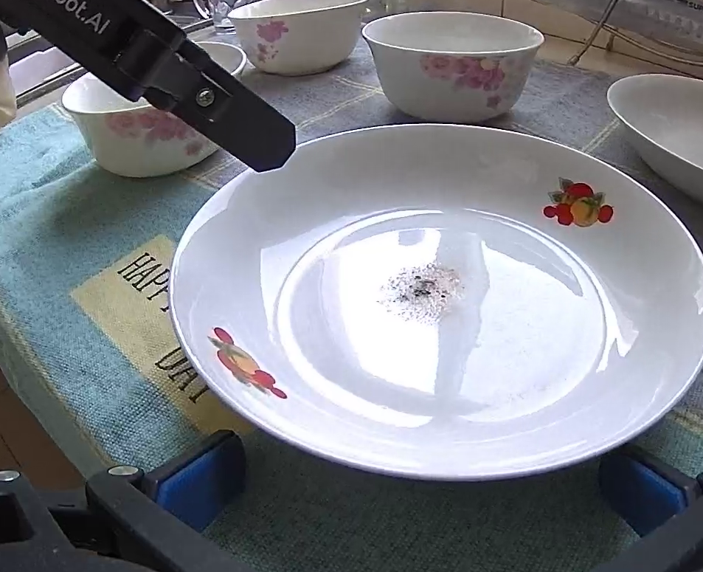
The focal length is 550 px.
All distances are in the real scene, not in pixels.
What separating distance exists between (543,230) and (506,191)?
2.6 cm

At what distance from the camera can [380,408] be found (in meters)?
0.150

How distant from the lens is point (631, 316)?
17.2 cm

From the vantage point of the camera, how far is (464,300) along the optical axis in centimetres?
19.4

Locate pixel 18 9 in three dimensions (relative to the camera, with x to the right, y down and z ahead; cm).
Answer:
(-8.0, -6.4, 9.9)

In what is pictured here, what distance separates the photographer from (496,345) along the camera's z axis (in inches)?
6.96

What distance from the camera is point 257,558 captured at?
0.429 ft

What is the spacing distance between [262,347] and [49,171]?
0.807ft

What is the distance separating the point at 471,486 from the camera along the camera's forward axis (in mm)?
142

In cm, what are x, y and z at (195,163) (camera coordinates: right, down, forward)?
(-9.1, -7.0, 30.2)

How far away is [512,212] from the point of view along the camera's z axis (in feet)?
0.755

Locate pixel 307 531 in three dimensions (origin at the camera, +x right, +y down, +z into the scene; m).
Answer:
(-0.013, 0.065, 0.136)

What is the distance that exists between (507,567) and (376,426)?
5.2cm

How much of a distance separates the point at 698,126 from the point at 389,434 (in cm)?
31.8

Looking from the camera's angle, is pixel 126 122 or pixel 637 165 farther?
pixel 637 165

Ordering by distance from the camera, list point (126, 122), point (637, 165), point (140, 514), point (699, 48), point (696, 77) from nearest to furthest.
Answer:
point (140, 514) → point (126, 122) → point (637, 165) → point (699, 48) → point (696, 77)

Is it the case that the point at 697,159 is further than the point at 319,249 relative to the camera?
Yes

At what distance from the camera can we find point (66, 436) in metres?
0.181

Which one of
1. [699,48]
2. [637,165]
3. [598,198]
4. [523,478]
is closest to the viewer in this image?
[523,478]

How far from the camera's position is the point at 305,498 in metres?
0.144

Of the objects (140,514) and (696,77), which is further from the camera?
(696,77)

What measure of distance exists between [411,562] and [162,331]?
0.409ft

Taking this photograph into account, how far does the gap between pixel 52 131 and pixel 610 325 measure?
417 mm
